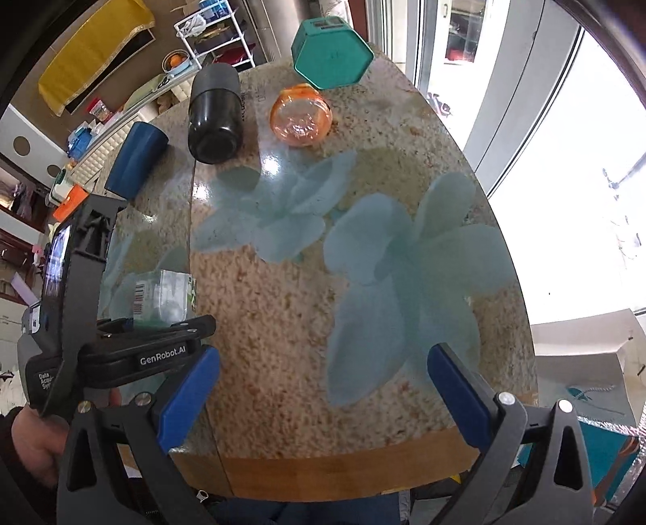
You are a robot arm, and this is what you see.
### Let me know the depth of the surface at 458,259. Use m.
0.200

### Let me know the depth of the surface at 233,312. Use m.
0.220

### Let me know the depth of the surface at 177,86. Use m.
1.079

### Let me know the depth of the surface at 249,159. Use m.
0.264

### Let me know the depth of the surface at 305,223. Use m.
0.231

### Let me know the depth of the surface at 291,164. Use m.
0.252

